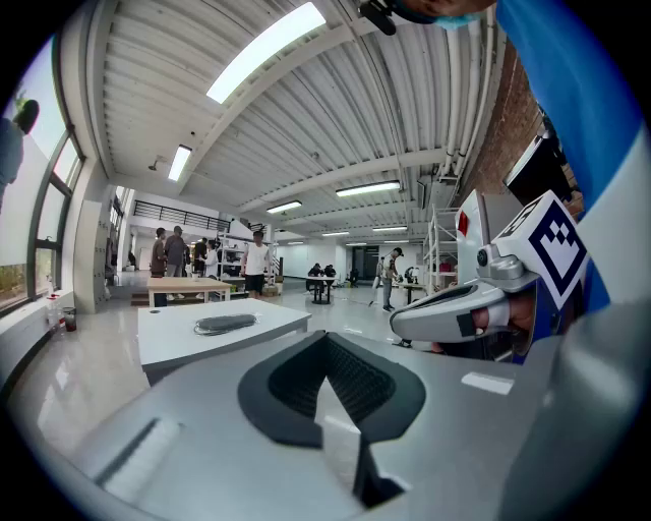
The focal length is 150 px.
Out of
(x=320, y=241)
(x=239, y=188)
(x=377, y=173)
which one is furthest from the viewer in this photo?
(x=320, y=241)

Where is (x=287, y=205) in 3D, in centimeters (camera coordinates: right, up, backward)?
(-93.1, 133.2, -366.4)

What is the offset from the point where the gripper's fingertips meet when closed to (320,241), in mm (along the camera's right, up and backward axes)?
(-146, 687, -5743)

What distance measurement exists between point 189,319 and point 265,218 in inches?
206.12

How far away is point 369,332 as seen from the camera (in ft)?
8.257

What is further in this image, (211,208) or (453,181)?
(211,208)

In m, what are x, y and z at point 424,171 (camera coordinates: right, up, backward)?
(1.950, 1.689, -2.434)

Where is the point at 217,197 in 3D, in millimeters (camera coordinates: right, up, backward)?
(-3234, 1817, -3890)

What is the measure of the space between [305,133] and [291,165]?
86.1 centimetres

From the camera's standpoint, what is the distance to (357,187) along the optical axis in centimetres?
268.0

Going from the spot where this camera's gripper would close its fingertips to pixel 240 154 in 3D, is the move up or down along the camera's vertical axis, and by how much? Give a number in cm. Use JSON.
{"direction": "up", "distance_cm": 189.2}

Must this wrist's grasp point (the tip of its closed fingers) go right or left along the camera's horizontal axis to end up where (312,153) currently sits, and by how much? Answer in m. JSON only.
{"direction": "left", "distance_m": 0.205}

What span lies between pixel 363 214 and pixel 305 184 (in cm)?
219.8

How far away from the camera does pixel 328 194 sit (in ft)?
12.598

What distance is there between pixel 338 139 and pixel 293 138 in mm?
677

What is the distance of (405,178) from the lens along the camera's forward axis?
109.41 inches

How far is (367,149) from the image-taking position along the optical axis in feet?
6.822

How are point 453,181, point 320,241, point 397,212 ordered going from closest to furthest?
point 453,181
point 397,212
point 320,241

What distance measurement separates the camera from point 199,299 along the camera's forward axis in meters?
3.215

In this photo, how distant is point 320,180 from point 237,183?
2068 mm

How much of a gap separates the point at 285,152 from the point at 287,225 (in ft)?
11.472

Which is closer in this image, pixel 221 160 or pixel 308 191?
pixel 221 160

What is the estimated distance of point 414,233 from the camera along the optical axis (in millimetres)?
5289

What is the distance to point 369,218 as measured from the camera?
5.249 meters

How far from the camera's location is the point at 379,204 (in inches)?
164.94

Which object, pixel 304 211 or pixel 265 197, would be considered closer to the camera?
pixel 265 197

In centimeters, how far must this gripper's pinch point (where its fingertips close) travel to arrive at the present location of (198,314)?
89.4
